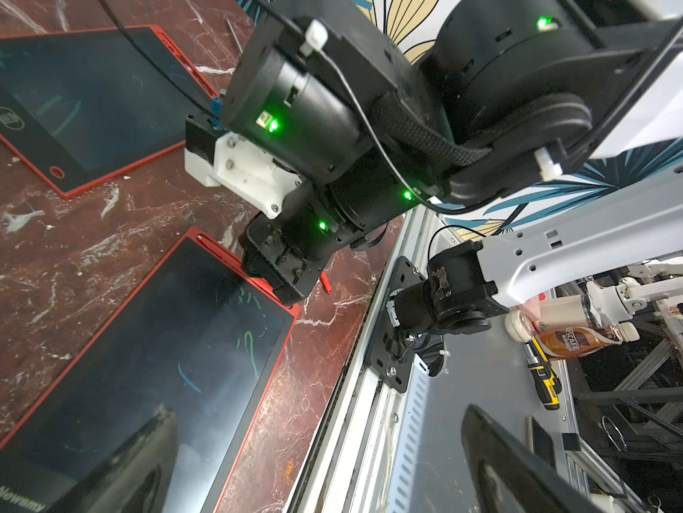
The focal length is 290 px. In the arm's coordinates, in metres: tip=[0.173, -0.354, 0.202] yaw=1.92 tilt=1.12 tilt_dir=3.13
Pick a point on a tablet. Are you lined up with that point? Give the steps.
Tablet: pixel (207, 325)
Where the gripper would land, going straight down: (179, 429)
Gap right in the image ≈ 0.006 m
Gap up in the image ≈ 0.079 m
Image right, in the arm's axes = (cos(yaw), sin(yaw)) = (cos(1.92), sin(1.92)) = (-0.342, 0.940)
Image up, in the arm's axes = (-sin(yaw), cos(yaw)) = (-0.940, -0.342)
Move = gap right × image right + gap up × image up = 0.006 × (-0.342, 0.940) + 0.079 × (-0.940, -0.342) = (-0.076, -0.021) m
Target = tip + move = (0.173, -0.354) + (-0.076, -0.021) = (0.097, -0.375) m
Length of the move = √((-0.076)² + (-0.021)²) = 0.079 m
Lined up (within 0.02 m)? 0.079 ≥ 0.02, so no
